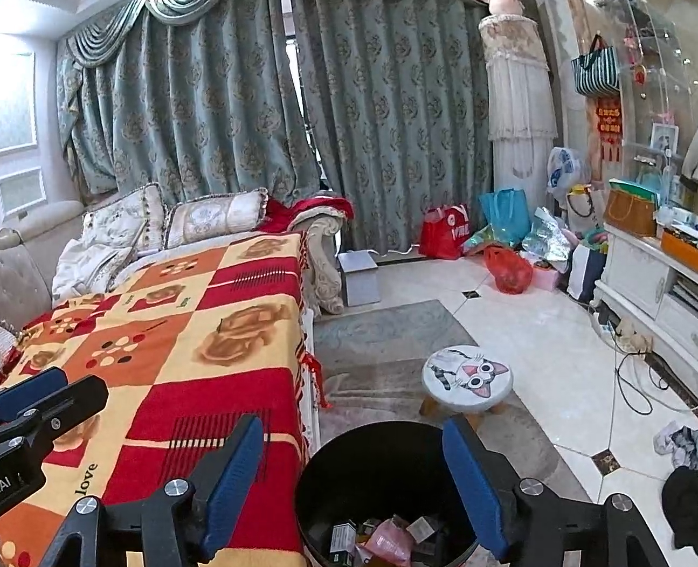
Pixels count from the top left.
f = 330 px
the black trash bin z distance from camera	34.4 centimetres
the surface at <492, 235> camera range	195.2 centimetres
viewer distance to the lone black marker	not in this picture
